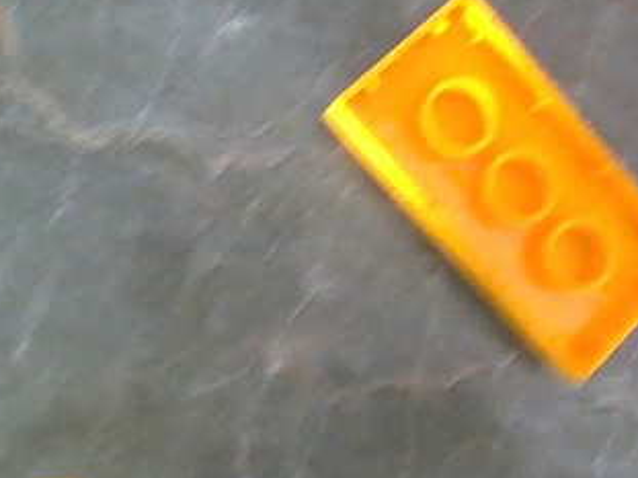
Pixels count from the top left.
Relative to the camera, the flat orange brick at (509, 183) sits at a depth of 13.6 centimetres.
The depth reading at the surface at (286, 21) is 14.4 centimetres.
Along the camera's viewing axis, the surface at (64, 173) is 13.9 centimetres out.
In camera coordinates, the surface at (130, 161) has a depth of 14.1 centimetres.
